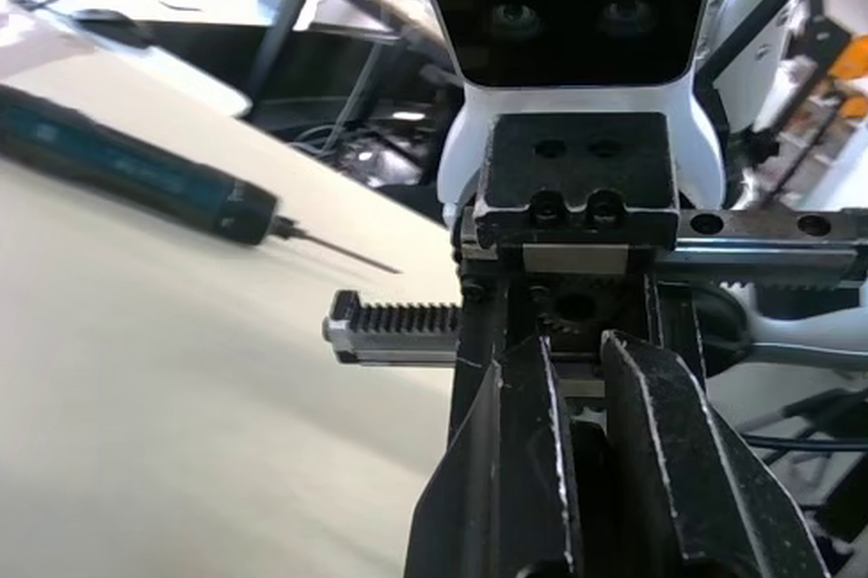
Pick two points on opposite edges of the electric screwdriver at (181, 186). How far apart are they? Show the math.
Actual span ≈ 3.5 cm
Edges: (170, 217), (191, 162)
Span in the image = sqrt((191 - 170)^2 + (217 - 162)^2) = 59 px
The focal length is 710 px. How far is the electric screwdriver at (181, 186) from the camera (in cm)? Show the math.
Depth = focal length * actual span / span in the image = 710 * 3.5 / 59 = 42.1 cm
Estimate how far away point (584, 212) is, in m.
0.12
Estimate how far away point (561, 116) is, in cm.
12.6
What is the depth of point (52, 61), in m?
0.50
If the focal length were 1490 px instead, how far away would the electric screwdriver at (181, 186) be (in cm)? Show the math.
Depth = focal length * actual span / span in the image = 1490 * 3.5 / 59 = 88.4 cm
